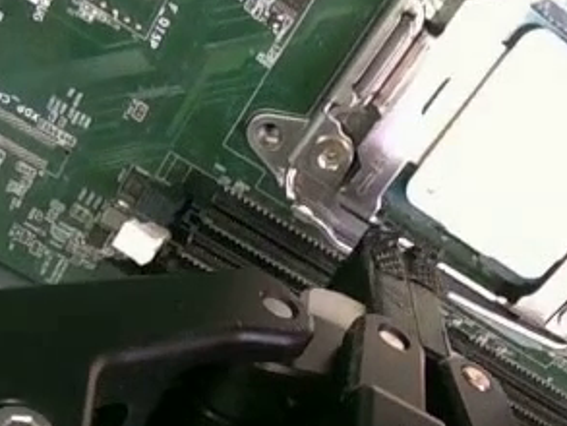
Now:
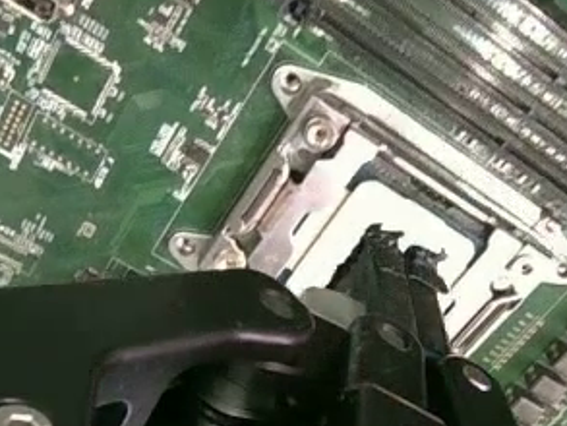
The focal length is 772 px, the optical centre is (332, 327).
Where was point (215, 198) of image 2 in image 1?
[315, 63]
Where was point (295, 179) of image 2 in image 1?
[432, 28]
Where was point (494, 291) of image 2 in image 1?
out of view
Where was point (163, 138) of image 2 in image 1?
out of view
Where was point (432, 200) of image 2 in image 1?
out of view
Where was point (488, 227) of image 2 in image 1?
out of view
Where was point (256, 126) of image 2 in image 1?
out of view
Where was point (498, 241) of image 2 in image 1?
out of view
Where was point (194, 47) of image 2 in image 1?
out of view
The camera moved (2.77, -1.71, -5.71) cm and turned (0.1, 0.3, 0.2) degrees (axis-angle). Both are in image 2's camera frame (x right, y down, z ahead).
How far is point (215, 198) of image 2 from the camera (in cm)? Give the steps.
In image 1: (315, 63)
Lens distortion: small
Without the rotation = (315, 63) rotated by (-0.1, -0.3, -0.2) degrees = (310, 65)
Parallax in y = 65 - 198 = -133 px
Pixels from centre = 65 - 327 = -262 px
Depth = (focal length * move down - pixels from centre * move ahead) / parallax = (772 * (-1.71) - (-262) * (-5.71)) / (-133) = (-1320.12 - 1496.02) / (-133) = -2816.14 / (-133) = 21.2 cm
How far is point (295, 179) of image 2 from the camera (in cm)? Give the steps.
In image 1: (432, 28)
Lens distortion: small
Without the rotation = (432, 28) rotated by (-0.1, -0.3, -0.2) degrees = (427, 29)
Parallax in y = 29 - 179 = -150 px
Pixels from centre = 29 - 327 = -298 px
Depth = (focal length * move down - pixels from centre * move ahead) / parallax = (772 * (-1.71) - (-298) * (-5.71)) / (-150) = (-1320.12 - 1701.58) / (-150) = -3021.7 / (-150) = 20.1 cm
